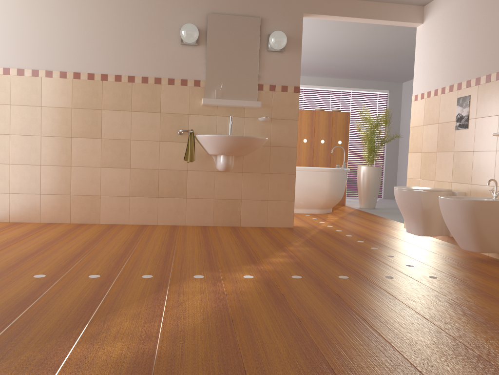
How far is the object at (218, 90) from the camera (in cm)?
407.1
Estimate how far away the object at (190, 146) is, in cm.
397.7
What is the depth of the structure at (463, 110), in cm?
367.2
